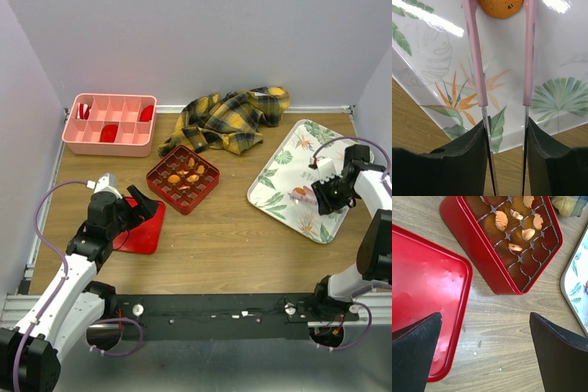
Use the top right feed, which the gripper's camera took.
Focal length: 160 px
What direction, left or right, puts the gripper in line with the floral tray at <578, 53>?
right
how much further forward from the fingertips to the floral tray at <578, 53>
55 millimeters
